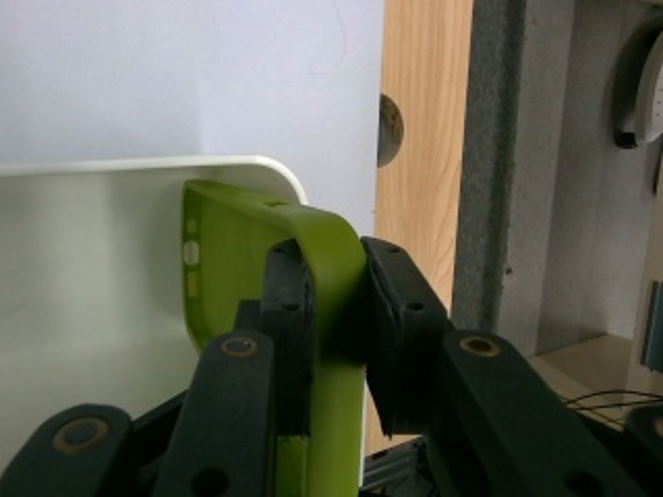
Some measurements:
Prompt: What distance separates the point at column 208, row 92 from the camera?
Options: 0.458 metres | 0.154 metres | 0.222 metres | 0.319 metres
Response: 0.222 metres

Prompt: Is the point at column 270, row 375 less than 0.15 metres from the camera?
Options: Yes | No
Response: Yes

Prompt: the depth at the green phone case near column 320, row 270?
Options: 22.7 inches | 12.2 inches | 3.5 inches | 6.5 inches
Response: 3.5 inches

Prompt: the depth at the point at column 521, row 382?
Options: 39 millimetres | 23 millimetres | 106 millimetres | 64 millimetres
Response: 64 millimetres

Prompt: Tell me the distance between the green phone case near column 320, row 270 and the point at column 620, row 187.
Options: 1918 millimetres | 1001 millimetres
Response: 1918 millimetres

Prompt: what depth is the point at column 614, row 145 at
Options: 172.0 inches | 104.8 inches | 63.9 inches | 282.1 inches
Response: 63.9 inches

